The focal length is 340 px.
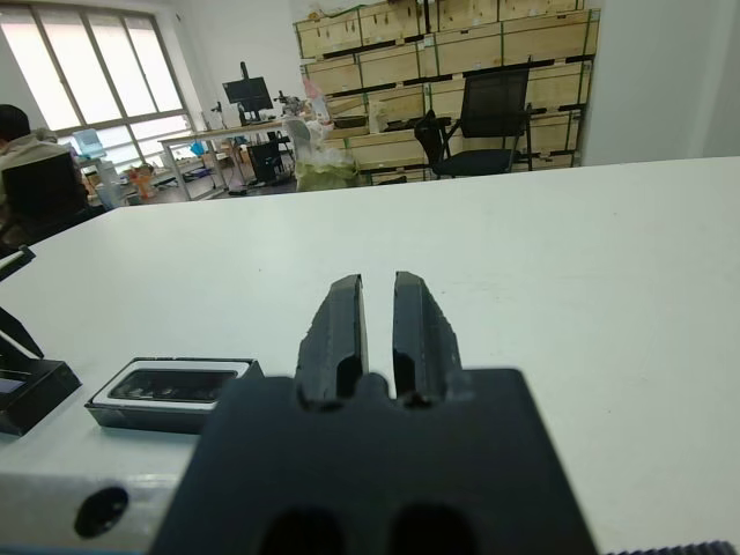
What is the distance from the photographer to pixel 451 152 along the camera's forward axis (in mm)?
2477

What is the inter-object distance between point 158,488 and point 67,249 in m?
0.67

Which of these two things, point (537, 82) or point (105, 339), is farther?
point (537, 82)

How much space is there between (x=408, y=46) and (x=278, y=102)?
1.94 m

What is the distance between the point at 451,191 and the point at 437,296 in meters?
0.33

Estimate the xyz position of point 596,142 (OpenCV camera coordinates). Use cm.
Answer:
(143.0, -103.0, 228.3)

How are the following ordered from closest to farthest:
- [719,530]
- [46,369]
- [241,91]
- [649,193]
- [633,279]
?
[719,530] → [46,369] → [633,279] → [649,193] → [241,91]

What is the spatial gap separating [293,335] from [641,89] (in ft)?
9.10

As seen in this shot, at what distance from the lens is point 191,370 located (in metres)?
0.24

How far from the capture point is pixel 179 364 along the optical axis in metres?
0.24

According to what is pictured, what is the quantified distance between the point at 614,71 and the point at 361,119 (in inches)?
66.59

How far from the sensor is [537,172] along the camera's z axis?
1.979 ft

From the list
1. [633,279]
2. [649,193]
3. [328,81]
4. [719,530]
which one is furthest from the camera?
[328,81]

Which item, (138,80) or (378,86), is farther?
(138,80)

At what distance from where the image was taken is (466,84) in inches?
86.57

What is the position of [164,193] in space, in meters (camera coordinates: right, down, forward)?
(-2.441, -1.158, 3.840)

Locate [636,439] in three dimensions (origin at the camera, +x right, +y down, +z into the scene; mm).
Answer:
(130, 73, 174)

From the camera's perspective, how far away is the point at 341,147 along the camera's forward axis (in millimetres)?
2671

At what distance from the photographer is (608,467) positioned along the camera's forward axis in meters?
0.16

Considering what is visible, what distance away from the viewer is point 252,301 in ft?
1.18

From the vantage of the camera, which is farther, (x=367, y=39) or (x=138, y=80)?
(x=138, y=80)

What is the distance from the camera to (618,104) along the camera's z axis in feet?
7.05

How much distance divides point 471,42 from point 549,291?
2657 millimetres
